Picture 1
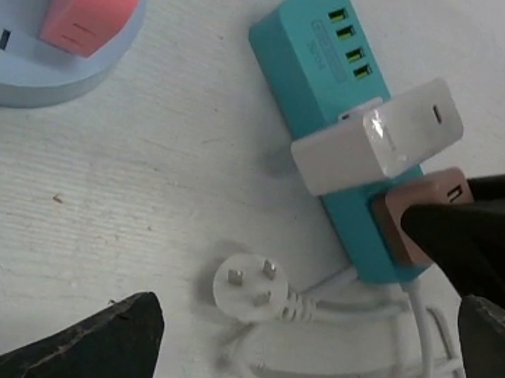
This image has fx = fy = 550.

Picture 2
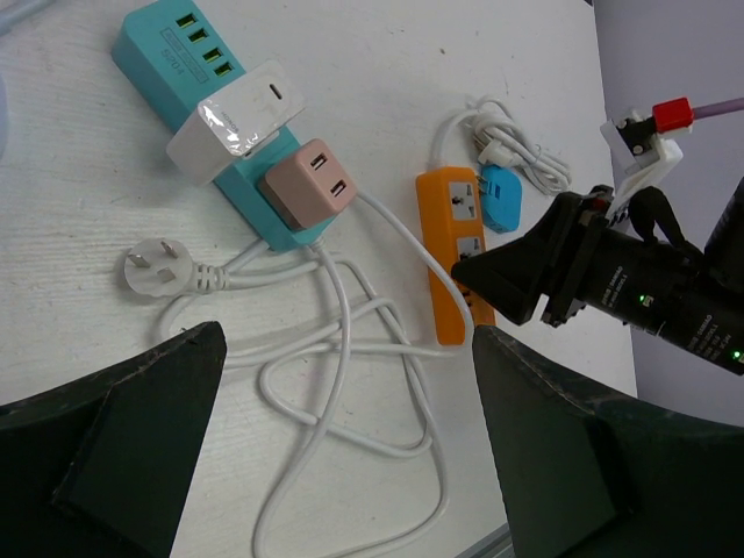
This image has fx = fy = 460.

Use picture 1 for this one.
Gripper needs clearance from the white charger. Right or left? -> Left.
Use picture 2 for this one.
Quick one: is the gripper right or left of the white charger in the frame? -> Right.
